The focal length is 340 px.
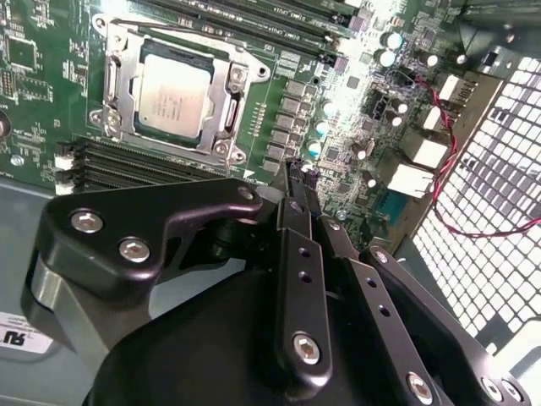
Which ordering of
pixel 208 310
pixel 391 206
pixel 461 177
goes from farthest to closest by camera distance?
pixel 391 206 → pixel 461 177 → pixel 208 310

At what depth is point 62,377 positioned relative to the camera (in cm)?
13.9

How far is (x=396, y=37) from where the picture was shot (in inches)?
7.04

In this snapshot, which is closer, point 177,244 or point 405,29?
point 177,244

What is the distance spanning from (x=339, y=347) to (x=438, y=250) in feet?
0.420

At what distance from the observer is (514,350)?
123mm

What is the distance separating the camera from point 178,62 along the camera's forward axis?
18.9 cm

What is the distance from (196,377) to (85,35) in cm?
20.4

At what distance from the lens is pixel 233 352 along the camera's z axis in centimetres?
6.5

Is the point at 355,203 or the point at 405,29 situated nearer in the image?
the point at 405,29

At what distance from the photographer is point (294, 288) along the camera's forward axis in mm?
79

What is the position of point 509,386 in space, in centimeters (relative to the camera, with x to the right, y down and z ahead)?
(6.0, 4.6, 8.2)

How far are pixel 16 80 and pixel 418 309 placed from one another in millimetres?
248

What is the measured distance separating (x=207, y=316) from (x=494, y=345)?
12.4 cm

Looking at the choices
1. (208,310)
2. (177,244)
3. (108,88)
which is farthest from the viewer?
(108,88)

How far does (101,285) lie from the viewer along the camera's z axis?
6.7 centimetres

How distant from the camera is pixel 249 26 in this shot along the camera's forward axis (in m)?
0.184

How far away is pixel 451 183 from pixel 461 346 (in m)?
0.118

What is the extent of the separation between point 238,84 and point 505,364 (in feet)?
0.599

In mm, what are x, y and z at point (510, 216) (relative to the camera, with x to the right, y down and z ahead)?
(102, 7, 140)

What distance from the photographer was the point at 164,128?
0.677 ft

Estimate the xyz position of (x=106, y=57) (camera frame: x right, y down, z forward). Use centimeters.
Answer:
(-9.3, -8.1, 19.0)
